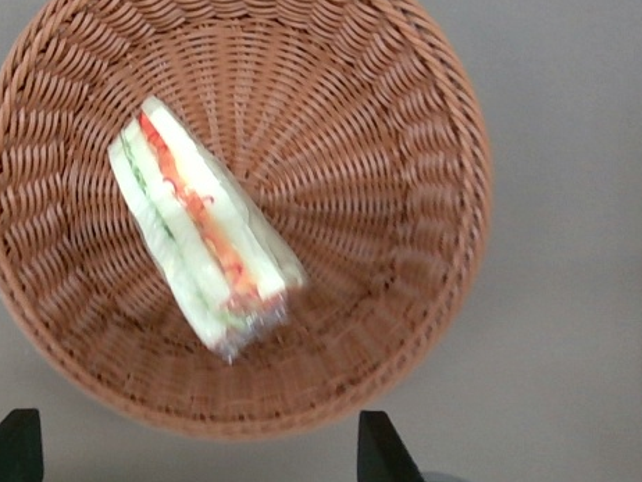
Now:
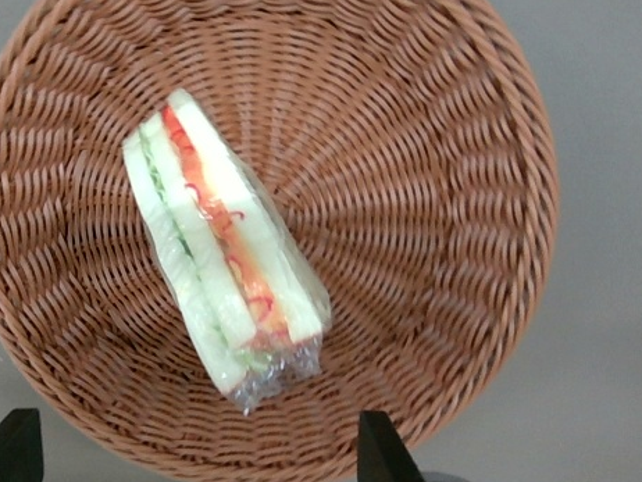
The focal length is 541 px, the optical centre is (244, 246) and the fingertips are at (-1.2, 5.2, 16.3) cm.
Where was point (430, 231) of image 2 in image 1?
[388, 194]
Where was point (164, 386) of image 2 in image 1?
[171, 359]
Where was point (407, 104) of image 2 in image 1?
[354, 85]
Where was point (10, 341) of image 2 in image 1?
[31, 331]
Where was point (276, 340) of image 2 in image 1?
[248, 299]
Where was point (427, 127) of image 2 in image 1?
[374, 103]
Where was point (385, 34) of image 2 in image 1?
[325, 26]
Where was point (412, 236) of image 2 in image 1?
[372, 201]
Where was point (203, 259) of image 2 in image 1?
[182, 239]
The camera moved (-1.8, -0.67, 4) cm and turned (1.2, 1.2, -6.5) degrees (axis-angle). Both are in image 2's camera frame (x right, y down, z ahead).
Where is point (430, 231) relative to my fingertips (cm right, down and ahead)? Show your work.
Match in image 1: (388, 194)
Lens distortion: small
With the camera's turn undone = (388, 194) rotated by (-1.2, -1.2, 6.5) degrees = (380, 222)
Disparity in x = 380 − 430 = -50 px
Pixels from centre = 380 − 244 = 136 px
Depth = (focal length × move right − pixels from centre × move ahead) / disparity = (541 × (-1.8) − 136 × 4) / (-50) = (-973.8 − 544) / (-50) = -1517.8 / (-50) = 30.4 cm
Right of the camera = (x − centre x) × depth / focal length = (430 − 244) × 30.4 / 541 = 10.5 cm
Down from the camera = (y − centre y) × depth / focal length = (231 − 246) × 30.4 / 541 = -0.8 cm
Offset = (right, down, depth) − fingertips = (10.5, -0.8, 30.4) − (-1.2, 5.2, 16.3) = (11.7, -6.0, 14.1) cm
Between the fingers? no
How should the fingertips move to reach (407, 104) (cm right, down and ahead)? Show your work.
Match in image 1: (354, 85)
Lens distortion: small
With the camera's turn undone = (354, 85) rotated by (-1.2, -1.2, 6.5) degrees = (358, 111)
Disparity in x = 358 − 407 = -49 px
Pixels from centre = 358 − 244 = 114 px
Depth = (focal length × move right − pixels from centre × move ahead) / disparity = (541 × (-1.8) − 114 × 4) / (-49) = (-973.8 − 456) / (-49) = -1429.8 / (-49) = 29.2 cm
Right of the camera = (x − centre x) × depth / focal length = (407 − 244) × 29.2 / 541 = 8.8 cm
Down from the camera = (y − centre y) × depth / focal length = (104 − 246) × 29.2 / 541 = -7.7 cm
Offset = (right, down, depth) − fingertips = (8.8, -7.7, 29.2) − (-1.2, 5.2, 16.3) = (10.0, -12.9, 12.9) cm
Between the fingers? no
